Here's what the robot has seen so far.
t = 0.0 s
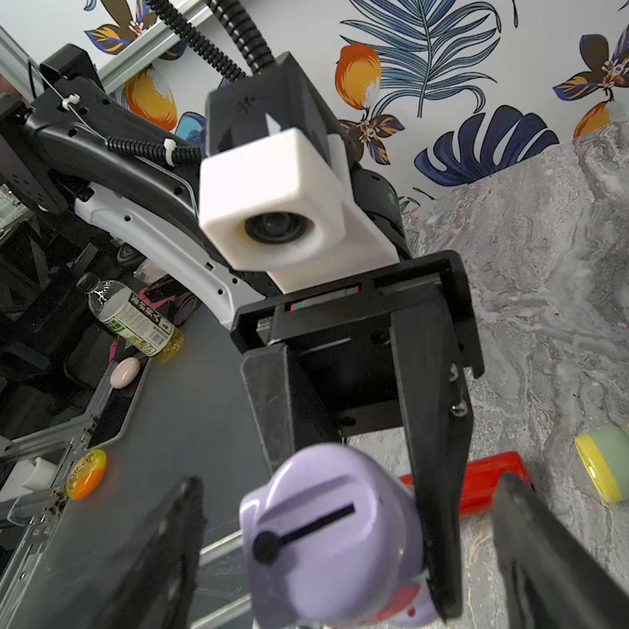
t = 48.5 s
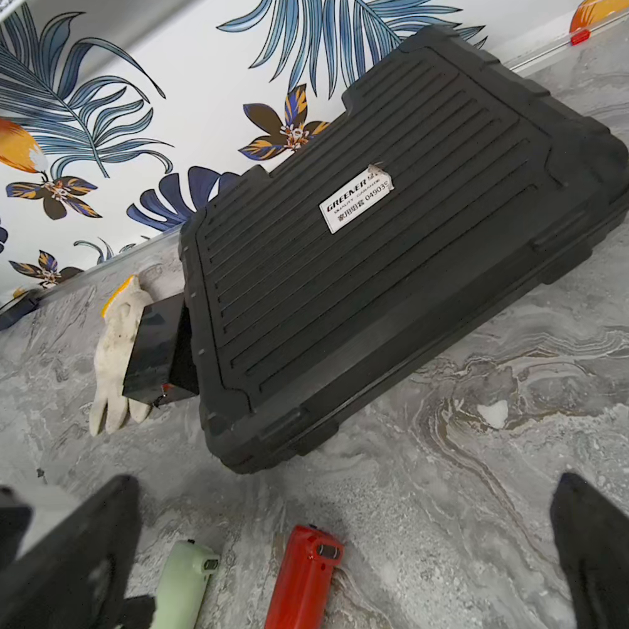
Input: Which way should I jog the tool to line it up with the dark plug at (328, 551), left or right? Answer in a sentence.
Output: That's left.
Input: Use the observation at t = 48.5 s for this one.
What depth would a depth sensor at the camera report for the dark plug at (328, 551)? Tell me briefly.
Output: 29.2 cm, roughly.
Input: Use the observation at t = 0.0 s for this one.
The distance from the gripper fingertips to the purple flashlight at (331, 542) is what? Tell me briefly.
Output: My estimate: 1.0 cm.
